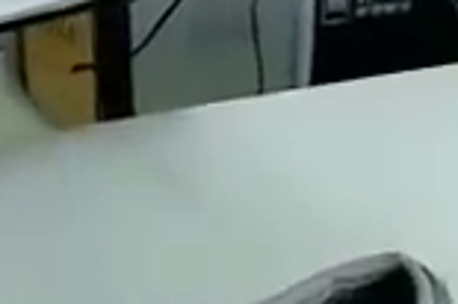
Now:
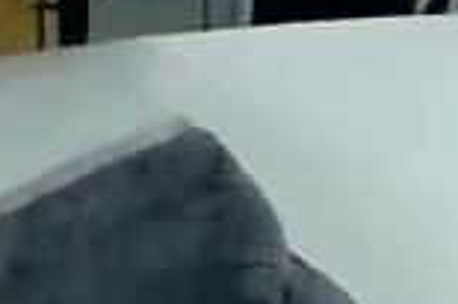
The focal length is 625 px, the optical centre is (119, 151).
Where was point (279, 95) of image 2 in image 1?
[340, 174]
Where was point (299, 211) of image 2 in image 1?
out of view
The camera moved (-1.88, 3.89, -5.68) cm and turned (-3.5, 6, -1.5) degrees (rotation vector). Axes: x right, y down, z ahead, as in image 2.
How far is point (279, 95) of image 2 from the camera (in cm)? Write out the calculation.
Same point in image 1: (340, 174)
Lens distortion: too large to triangulate
Depth ≈ 49.6 cm
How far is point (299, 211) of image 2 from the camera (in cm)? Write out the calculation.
Same point in image 1: out of view, so can't triangulate
Depth ≈ 34.5 cm
